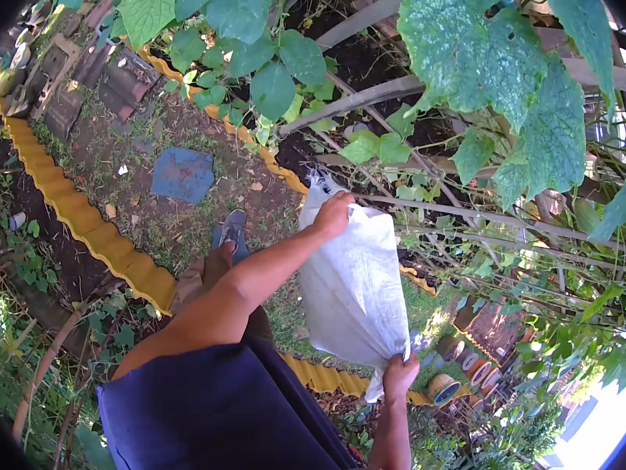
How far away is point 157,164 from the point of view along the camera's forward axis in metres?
1.043

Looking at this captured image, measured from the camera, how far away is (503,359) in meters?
2.615

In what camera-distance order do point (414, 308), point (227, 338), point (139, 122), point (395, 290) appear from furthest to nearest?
point (414, 308), point (139, 122), point (395, 290), point (227, 338)

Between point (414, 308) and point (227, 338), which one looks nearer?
point (227, 338)

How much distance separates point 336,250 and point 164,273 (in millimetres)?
1080

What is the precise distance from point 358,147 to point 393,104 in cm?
13.7

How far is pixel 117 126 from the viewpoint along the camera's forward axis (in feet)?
2.903

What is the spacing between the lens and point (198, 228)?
48.27 inches

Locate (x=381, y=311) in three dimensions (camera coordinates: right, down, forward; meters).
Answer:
(0.150, 0.168, 0.494)

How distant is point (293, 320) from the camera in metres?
1.535

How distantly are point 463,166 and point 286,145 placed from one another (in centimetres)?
89.1

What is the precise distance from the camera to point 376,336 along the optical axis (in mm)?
487

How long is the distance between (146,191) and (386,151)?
3.992ft

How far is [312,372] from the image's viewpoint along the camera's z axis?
1.586 meters

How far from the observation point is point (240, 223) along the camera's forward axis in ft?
4.148

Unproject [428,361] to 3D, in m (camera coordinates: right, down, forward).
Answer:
(1.304, 1.449, 2.229)

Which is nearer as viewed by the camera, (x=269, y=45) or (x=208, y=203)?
(x=269, y=45)

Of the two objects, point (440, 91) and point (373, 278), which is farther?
point (373, 278)

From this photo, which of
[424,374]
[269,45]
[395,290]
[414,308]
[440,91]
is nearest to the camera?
[440,91]

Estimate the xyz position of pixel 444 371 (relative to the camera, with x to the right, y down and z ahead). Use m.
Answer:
(1.676, 1.759, 2.380)

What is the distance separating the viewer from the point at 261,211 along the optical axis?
1325 millimetres

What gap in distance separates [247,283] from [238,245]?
0.932m

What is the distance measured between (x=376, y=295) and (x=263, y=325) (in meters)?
0.424
